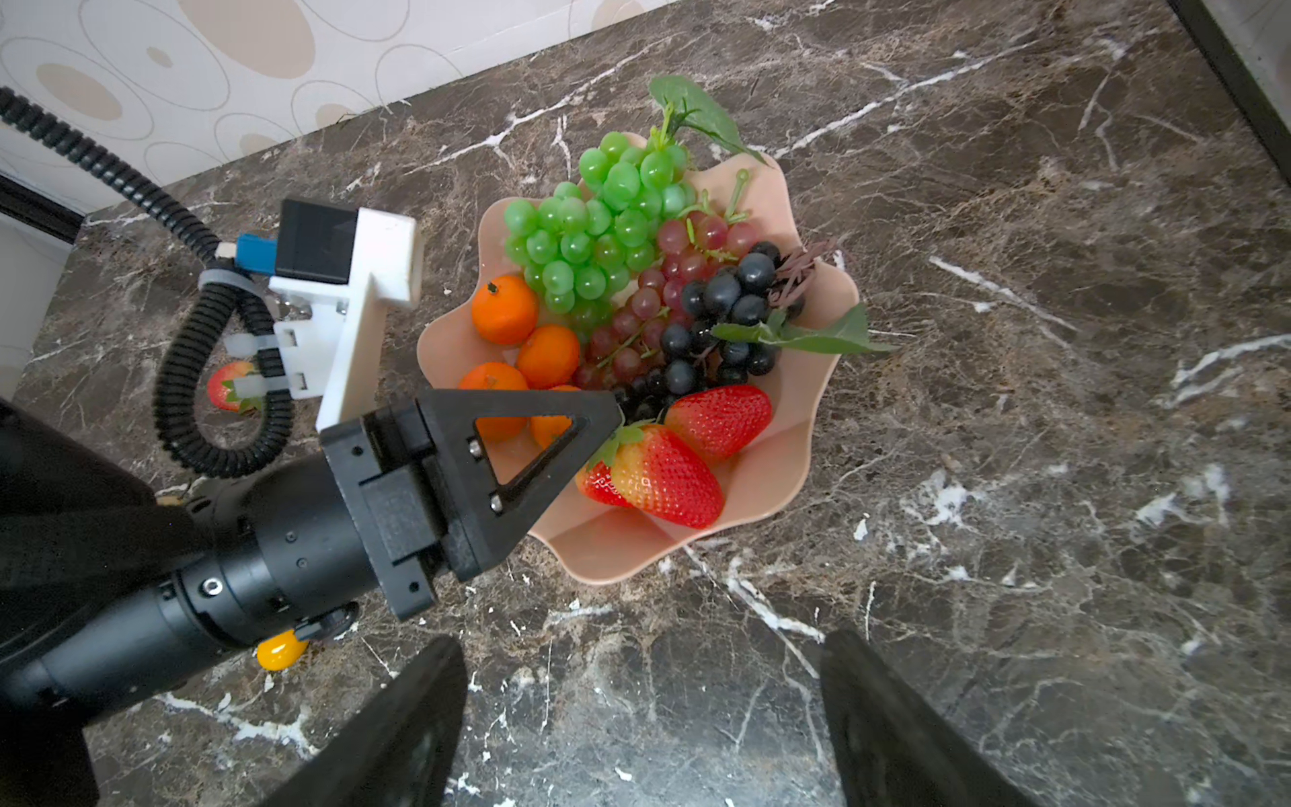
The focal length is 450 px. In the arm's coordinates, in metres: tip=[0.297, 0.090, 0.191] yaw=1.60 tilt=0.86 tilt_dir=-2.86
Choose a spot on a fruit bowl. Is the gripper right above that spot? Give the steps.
Fruit bowl: pixel (607, 542)
Where the gripper would land: (729, 606)
Error right in the picture ≈ -0.053 m
Error up in the picture ≈ 0.031 m
Picture right, in the arm's axes = (cos(yaw), sin(yaw)) = (cos(1.60), sin(1.60)) = (-0.029, 1.000)
Picture up, in the arm's axes = (-sin(yaw), cos(yaw)) = (-1.000, -0.029)
Move = error right × picture right + error up × picture up = -0.053 × (-0.029, 1.000) + 0.031 × (-1.000, -0.029) = (-0.029, -0.054) m
Target = tip + move = (0.297, 0.090) + (-0.029, -0.054) = (0.268, 0.036) m
Length of the move = √((-0.029)² + (-0.054)²) = 0.061 m
Lined up (within 0.02 m)? 0.061 ≥ 0.02, so no
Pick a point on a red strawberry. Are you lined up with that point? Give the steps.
Red strawberry: pixel (719, 418)
Where the gripper would land: (729, 606)
Error right in the picture ≈ 0.008 m, after correcting for the viewing angle (in raw pixels, the point is left of the landing spot)
Error up in the picture ≈ 0.086 m
Picture right, in the arm's axes = (cos(yaw), sin(yaw)) = (cos(1.60), sin(1.60)) = (-0.029, 1.000)
Picture up, in the arm's axes = (-sin(yaw), cos(yaw)) = (-1.000, -0.029)
Move = error right × picture right + error up × picture up = 0.008 × (-0.029, 1.000) + 0.086 × (-1.000, -0.029) = (-0.086, 0.006) m
Target = tip + move = (0.297, 0.090) + (-0.086, 0.006) = (0.211, 0.096) m
Length of the move = √((-0.086)² + 0.006²) = 0.086 m
Lined up (within 0.02 m)? 0.086 ≥ 0.02, so no
